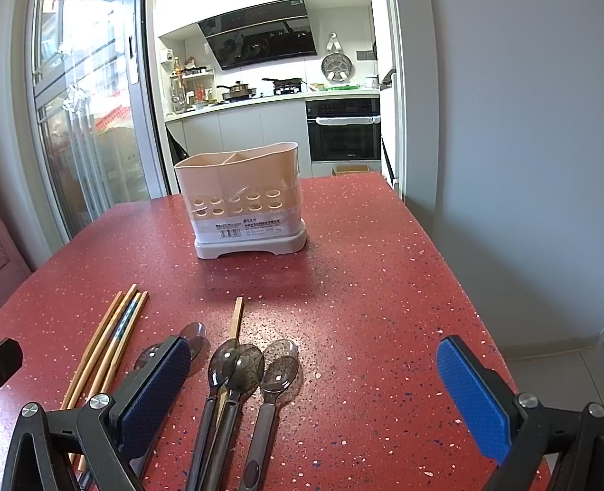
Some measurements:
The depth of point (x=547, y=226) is 49.2 centimetres.
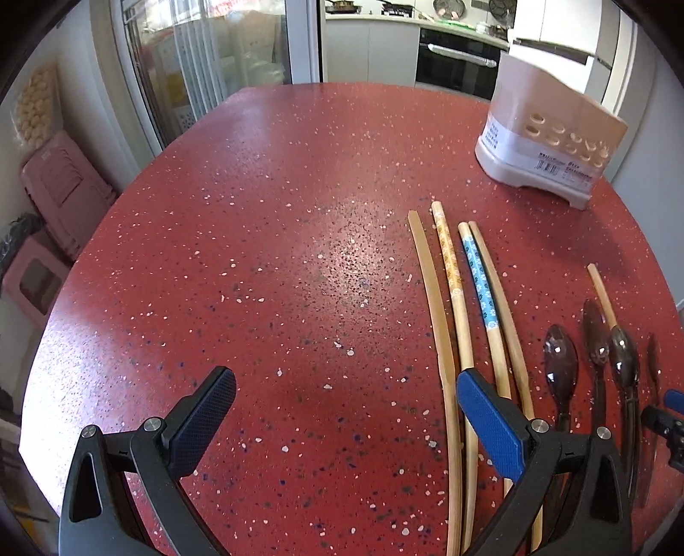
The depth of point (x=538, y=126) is 17.0 centimetres.
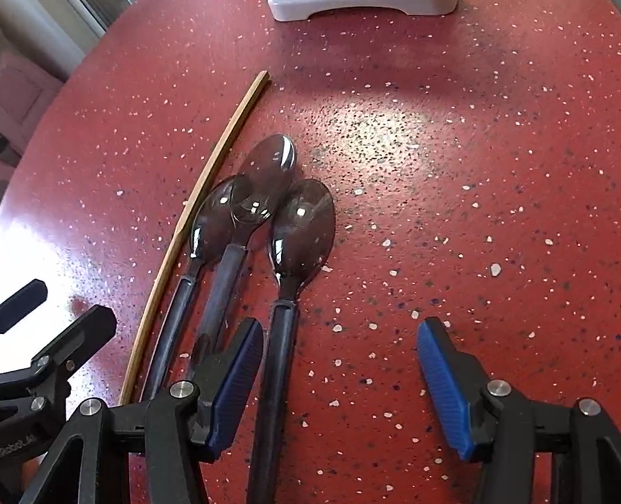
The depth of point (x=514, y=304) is 11.4 centimetres.
